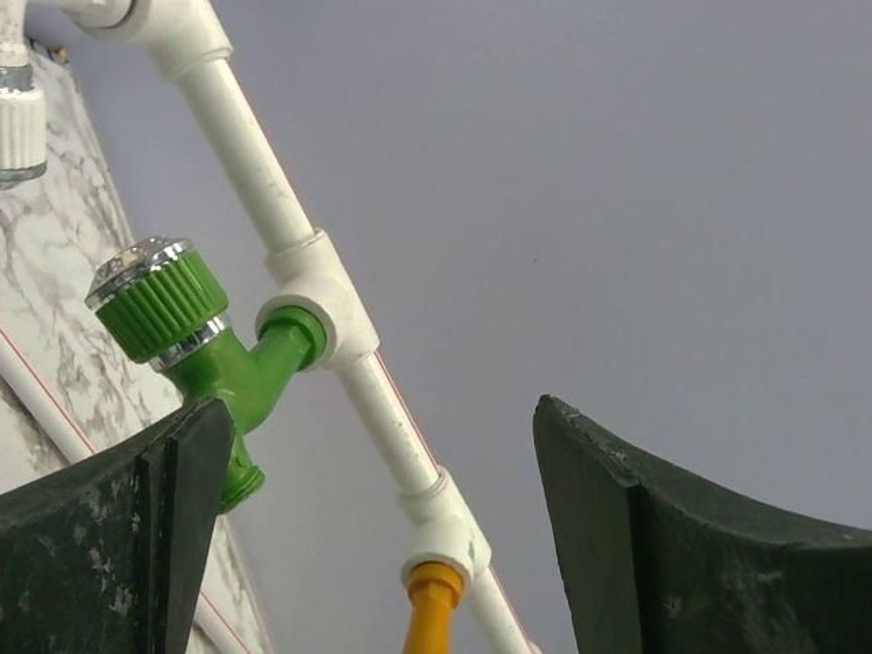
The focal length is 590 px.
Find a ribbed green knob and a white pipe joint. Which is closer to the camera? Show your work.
Ribbed green knob: at (154, 299), depth ~ 17.7 cm
White pipe joint: at (315, 286), depth ~ 26.0 cm
Depths: 17.7 < 26.0
Answer: ribbed green knob
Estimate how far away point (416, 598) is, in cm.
28.9
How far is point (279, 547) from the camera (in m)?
0.768
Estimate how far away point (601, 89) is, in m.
0.646
